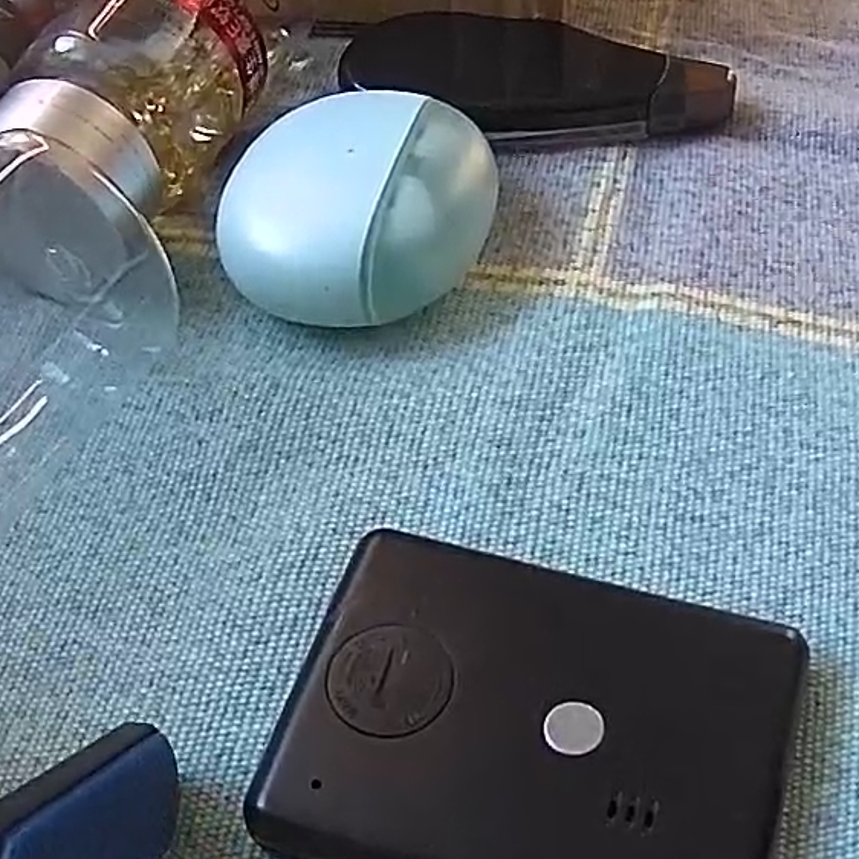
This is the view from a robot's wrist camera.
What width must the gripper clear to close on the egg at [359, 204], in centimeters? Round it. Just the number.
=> 5
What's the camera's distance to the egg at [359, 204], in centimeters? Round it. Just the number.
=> 19
